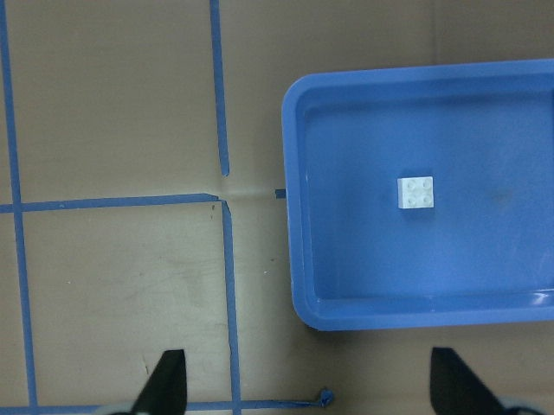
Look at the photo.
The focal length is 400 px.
In the gripper's forward direction, the gap from the tips to the blue tray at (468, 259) measures 0.293 m.
Measured in the wrist cam image, the white block's vertical distance from the end effector's aim line is 0.046 m up.
In the photo, the blue tray is found to the right of the gripper.
The remaining forward travel before the fingers are even with the white block is 0.294 m.
With the gripper as reference, the white block sits to the right.
